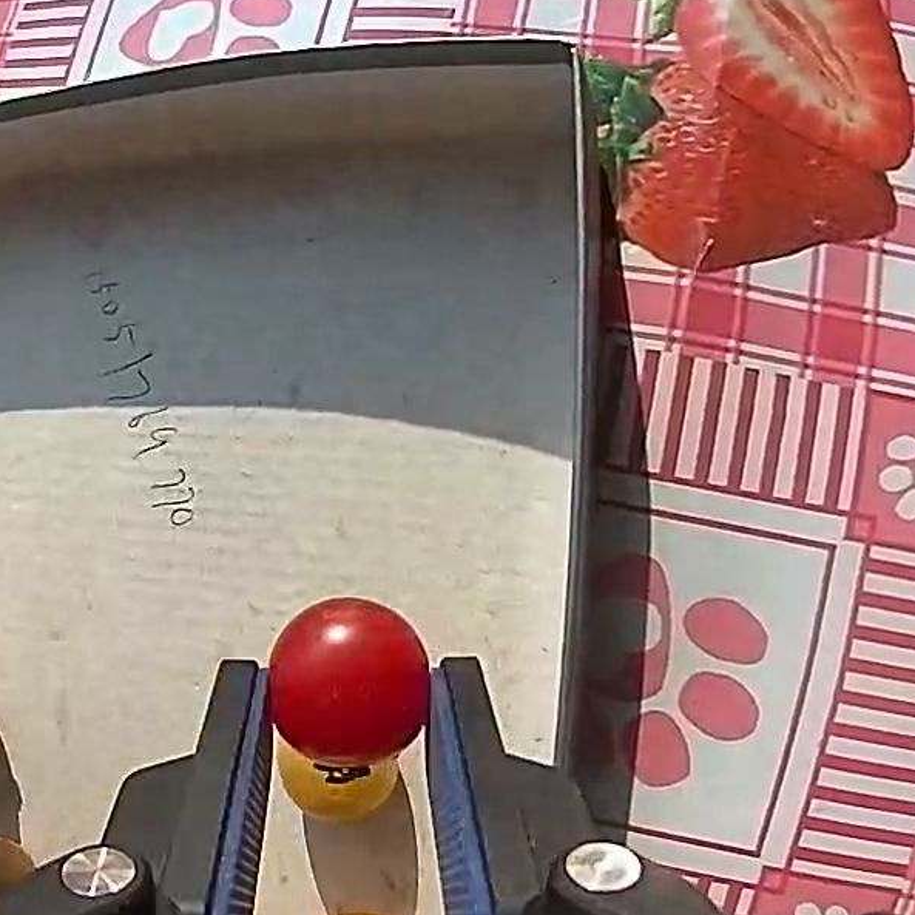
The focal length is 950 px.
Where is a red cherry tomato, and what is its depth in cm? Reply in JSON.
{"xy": [344, 682], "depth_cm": 11.1}
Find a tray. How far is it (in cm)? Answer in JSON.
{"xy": [327, 272], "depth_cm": 19.4}
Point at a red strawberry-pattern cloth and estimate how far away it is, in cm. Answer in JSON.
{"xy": [909, 571], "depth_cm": 15.6}
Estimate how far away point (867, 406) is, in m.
0.16
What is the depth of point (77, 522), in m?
0.21
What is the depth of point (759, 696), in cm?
16.4
